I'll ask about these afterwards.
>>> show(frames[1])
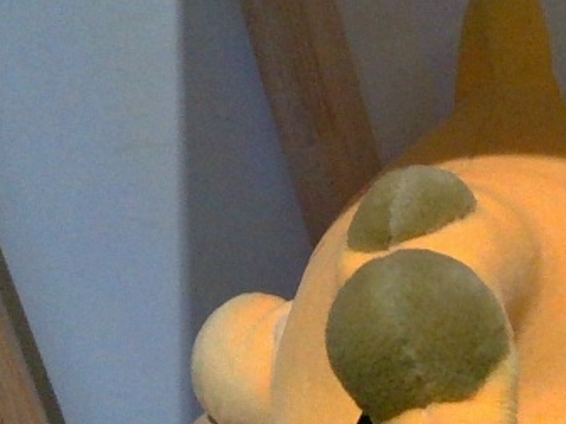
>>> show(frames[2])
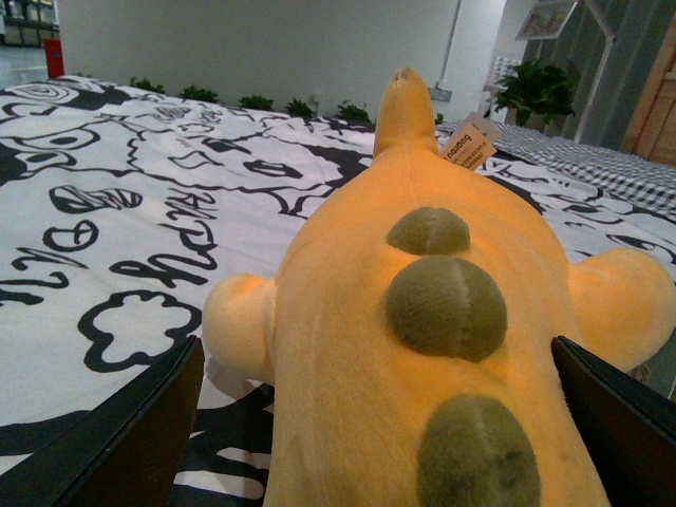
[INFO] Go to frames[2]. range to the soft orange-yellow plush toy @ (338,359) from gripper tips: 0.6 inches
